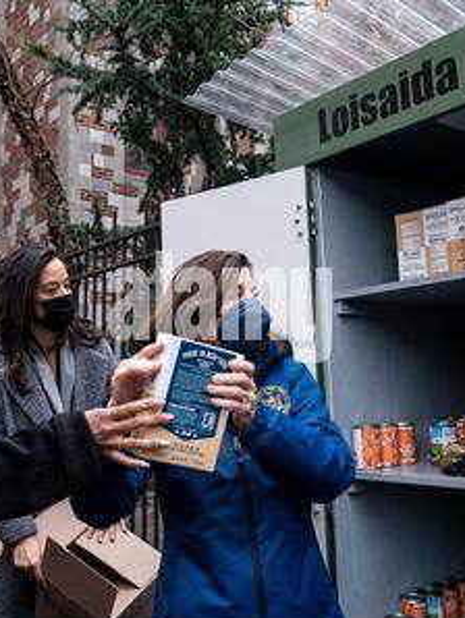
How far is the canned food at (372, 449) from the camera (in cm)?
296.2
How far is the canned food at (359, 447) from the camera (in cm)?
296.1
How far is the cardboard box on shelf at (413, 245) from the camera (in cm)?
305.3
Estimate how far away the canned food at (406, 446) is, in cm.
305.5
